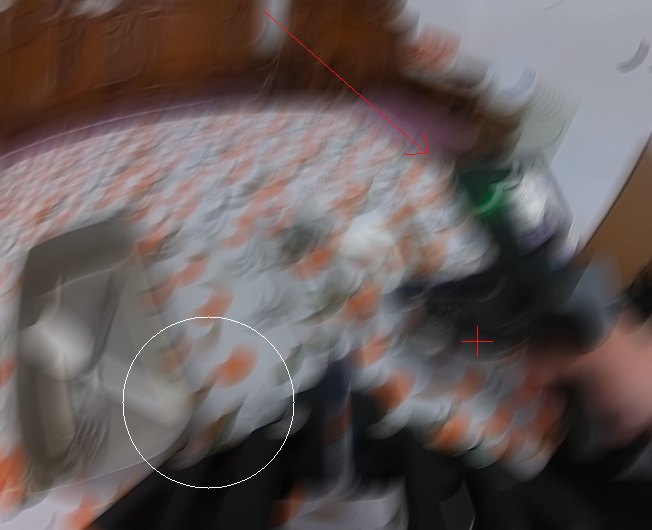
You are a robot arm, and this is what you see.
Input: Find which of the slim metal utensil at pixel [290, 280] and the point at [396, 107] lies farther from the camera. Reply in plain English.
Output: The point at [396, 107] is deeper.
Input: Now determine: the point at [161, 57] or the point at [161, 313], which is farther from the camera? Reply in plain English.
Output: The point at [161, 57], I'd say.
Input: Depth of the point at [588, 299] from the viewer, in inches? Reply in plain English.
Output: Estimated at 4.5 inches.
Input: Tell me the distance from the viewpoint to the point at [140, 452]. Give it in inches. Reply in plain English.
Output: Maybe 5.8 inches.
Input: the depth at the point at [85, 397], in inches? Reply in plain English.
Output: 6.3 inches, roughly.
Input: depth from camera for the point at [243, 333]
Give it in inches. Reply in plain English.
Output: 9.2 inches.
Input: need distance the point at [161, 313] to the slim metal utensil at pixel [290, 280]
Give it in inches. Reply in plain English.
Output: It comes to 4.7 inches.
